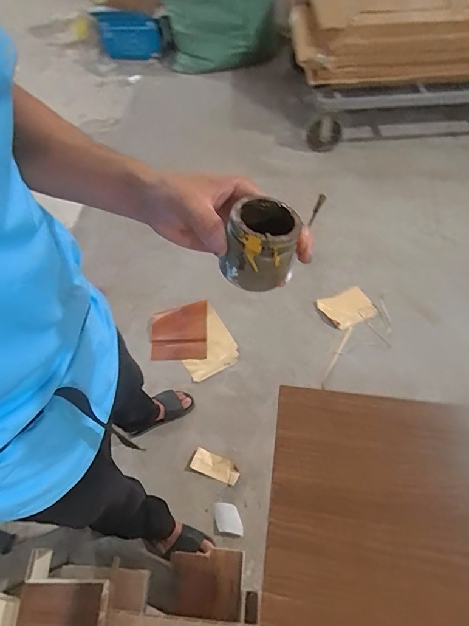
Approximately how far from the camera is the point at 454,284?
5.501 ft

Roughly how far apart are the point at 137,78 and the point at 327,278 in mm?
1897

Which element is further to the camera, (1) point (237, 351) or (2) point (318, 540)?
(1) point (237, 351)

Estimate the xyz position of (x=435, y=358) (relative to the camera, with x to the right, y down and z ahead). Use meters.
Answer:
(0.763, 0.171, 1.467)

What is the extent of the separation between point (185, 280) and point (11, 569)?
1.179 meters

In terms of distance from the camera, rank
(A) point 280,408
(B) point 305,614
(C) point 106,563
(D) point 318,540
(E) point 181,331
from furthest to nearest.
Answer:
(E) point 181,331, (C) point 106,563, (A) point 280,408, (D) point 318,540, (B) point 305,614

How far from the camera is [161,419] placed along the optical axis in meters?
1.354

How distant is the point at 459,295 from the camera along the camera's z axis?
5.439 ft

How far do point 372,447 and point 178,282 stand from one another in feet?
4.514

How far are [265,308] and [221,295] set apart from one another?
0.231m

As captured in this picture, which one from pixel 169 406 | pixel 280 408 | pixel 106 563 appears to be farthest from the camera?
pixel 169 406

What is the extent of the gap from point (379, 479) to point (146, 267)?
1497mm

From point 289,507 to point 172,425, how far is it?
3.180 ft

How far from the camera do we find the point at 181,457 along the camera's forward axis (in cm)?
130.2

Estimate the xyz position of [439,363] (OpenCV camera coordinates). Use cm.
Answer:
(77.2, 19.1, 145.8)

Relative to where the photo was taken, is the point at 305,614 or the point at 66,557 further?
the point at 66,557

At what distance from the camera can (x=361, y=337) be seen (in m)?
1.511

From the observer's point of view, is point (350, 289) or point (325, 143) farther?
point (325, 143)

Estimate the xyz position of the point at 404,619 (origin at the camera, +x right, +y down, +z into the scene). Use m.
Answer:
(0.173, 0.310, 0.392)

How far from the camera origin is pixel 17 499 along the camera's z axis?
45.1cm

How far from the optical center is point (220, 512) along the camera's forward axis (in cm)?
120.3

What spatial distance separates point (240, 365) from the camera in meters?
1.476

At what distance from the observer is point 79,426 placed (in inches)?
19.30
